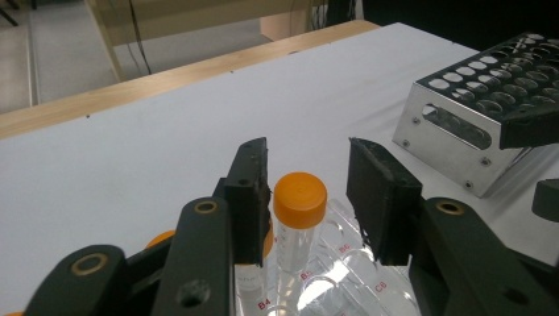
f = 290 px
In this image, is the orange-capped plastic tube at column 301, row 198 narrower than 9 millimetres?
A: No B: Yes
A
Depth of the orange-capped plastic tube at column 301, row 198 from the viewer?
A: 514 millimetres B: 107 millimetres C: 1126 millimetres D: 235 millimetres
B
